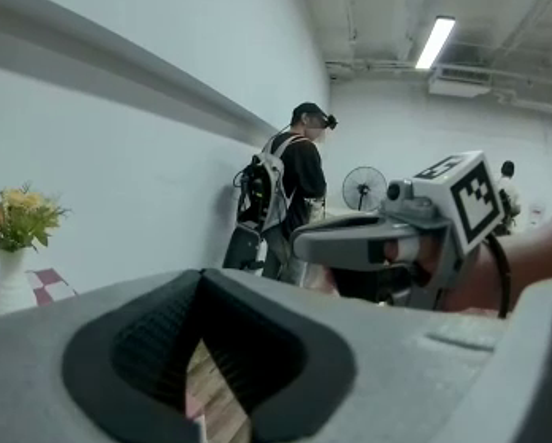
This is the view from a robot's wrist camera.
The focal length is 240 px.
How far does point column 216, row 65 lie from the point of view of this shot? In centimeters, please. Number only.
85.0
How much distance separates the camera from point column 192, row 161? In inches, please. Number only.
43.6
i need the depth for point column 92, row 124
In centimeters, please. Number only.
55.2
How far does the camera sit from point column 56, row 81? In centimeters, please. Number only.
39.2
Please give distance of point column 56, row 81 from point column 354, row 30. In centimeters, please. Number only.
326.9
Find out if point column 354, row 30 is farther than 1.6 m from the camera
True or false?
True.
